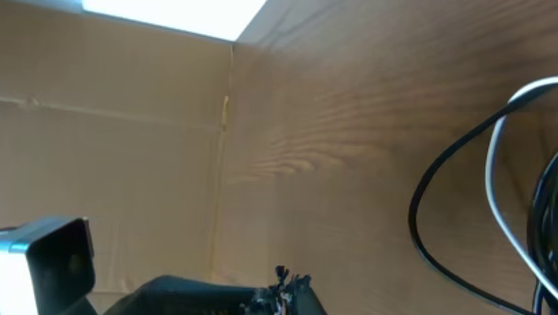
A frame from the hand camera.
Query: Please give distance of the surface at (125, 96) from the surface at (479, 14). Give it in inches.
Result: I'd say 32 inches.
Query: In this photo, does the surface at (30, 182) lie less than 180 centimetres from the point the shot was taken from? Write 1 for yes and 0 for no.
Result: 1
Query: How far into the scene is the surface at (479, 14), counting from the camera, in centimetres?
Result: 33 centimetres or so.
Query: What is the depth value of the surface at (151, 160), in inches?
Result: It's about 39 inches away.
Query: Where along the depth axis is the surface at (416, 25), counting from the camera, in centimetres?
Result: Around 40 centimetres.
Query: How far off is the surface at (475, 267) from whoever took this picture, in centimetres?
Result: 30 centimetres from the camera.
